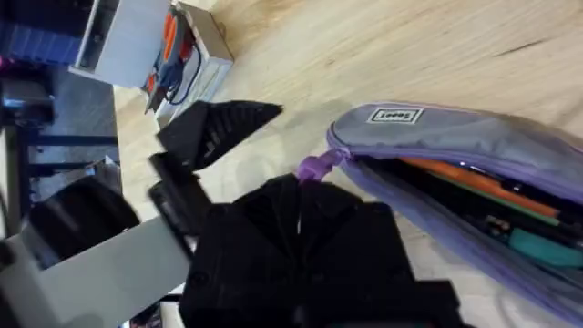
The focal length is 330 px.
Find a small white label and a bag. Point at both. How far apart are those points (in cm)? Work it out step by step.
Small white label: at (385, 115), depth ≈ 25.1 cm
Bag: at (430, 127), depth ≈ 22.2 cm
Offset in the image plane ≈ 2.5 cm
Depth offset = 25.1 - 22.2 = 2.9 cm
Straight-line distance = sqrt(offset in the image plane^2 + depth offset^2) = sqrt(2.5^2 + 2.9^2) = 3.8 cm
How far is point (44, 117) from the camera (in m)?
5.05
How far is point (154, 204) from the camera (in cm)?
26.4
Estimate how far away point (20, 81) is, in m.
4.81
